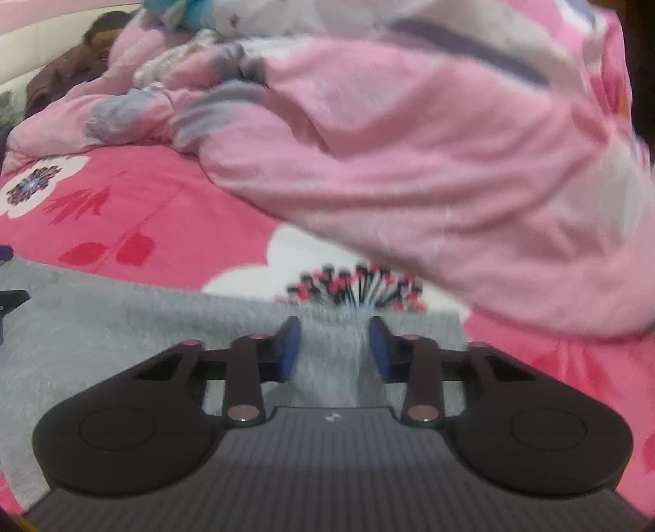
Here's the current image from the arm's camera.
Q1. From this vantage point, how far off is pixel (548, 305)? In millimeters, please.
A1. Approximately 209 millimeters.

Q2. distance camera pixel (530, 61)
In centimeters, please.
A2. Approximately 25.4 centimeters.

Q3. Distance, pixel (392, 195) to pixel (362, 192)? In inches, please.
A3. Approximately 1.0 inches.

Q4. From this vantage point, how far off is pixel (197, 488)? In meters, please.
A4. Approximately 0.036 meters.

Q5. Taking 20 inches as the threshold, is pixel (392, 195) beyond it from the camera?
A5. Nope.

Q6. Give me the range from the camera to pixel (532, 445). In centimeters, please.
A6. Approximately 4.2 centimeters.

